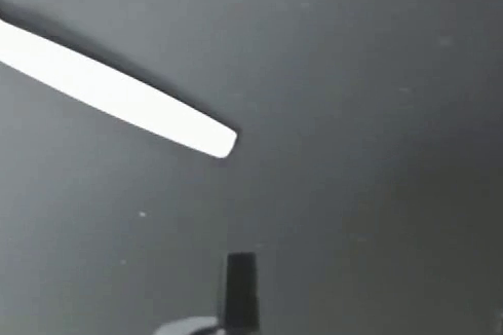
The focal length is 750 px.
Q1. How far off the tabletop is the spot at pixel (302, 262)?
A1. It's 0.0 inches up.

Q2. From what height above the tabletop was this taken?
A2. It's 9.3 inches up.

